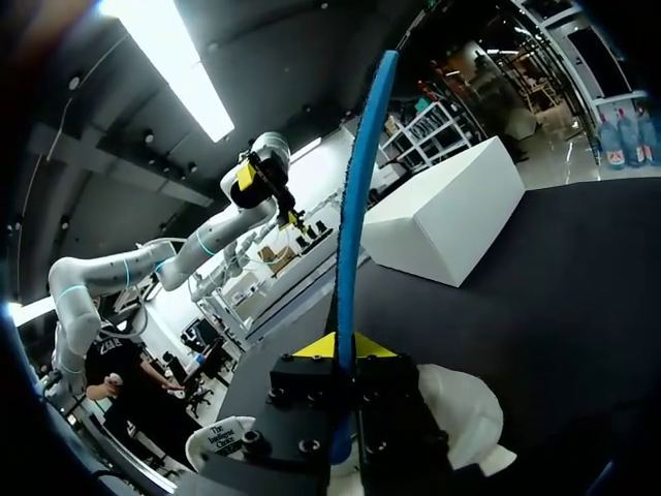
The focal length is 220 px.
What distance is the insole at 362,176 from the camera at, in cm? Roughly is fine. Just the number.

7

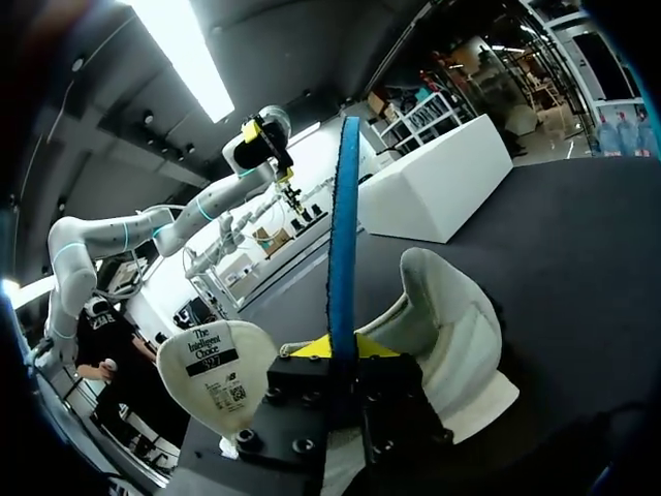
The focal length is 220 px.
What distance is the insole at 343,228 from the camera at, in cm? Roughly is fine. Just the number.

8

